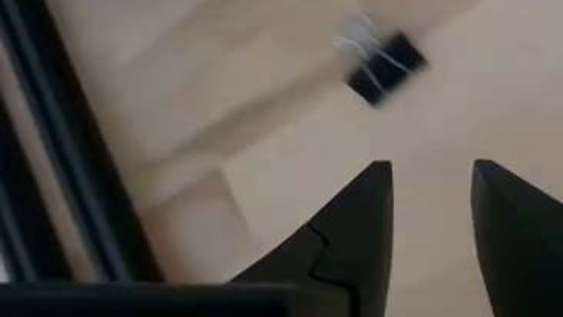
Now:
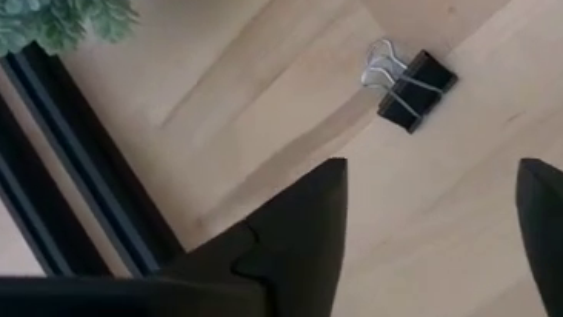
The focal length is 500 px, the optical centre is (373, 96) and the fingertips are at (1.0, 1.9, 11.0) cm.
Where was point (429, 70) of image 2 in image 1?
[401, 49]
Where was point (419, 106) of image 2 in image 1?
[385, 81]
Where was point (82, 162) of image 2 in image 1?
[38, 84]
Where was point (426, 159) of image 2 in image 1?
[384, 133]
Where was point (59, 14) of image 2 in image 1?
out of view
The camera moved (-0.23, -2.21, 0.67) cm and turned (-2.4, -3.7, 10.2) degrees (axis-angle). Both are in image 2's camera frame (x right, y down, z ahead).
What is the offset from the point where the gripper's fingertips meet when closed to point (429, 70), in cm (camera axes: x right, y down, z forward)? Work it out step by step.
Same point in image 1: (401, 49)
Lens distortion: small
With the camera's turn undone = (401, 49) rotated by (2.4, 3.7, -10.2) degrees = (423, 20)
Disparity in y = 20 - 70 = -50 px
Pixels from centre = 20 - 96 = -76 px
Depth = (focal length * move down - pixels from centre * move ahead) / disparity = (500 * (-2.21) - (-76) * 0.67) / (-50) = (-1105 - (-50.92)) / (-50) = -1054.08 / (-50) = 21.1 cm
Right of the camera = (x - centre x) * depth / focal length = (429 - 373) * 21.1 / 500 = 2.4 cm
Down from the camera = (y - centre y) * depth / focal length = (70 - 96) * 21.1 / 500 = -1.1 cm
Offset = (right, down, depth) - fingertips = (2.4, -1.1, 21.1) - (1.0, 1.9, 11.0) = (1.4, -3.0, 10.1) cm
Between the fingers? no
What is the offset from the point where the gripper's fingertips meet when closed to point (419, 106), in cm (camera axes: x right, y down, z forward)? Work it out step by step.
Same point in image 1: (385, 81)
Lens distortion: small
With the camera's turn undone = (385, 81) rotated by (2.4, 3.7, -10.2) degrees = (413, 55)
Disparity in y = 55 - 106 = -51 px
Pixels from centre = 55 - 96 = -41 px
Depth = (focal length * move down - pixels from centre * move ahead) / disparity = (500 * (-2.21) - (-41) * 0.67) / (-51) = (-1105 - (-27.47)) / (-51) = -1077.53 / (-51) = 21.1 cm
Right of the camera = (x - centre x) * depth / focal length = (419 - 373) * 21.1 / 500 = 1.9 cm
Down from the camera = (y - centre y) * depth / focal length = (106 - 96) * 21.1 / 500 = 0.4 cm
Offset = (right, down, depth) - fingertips = (1.9, 0.4, 21.1) - (1.0, 1.9, 11.0) = (0.9, -1.5, 10.1) cm
Between the fingers? no
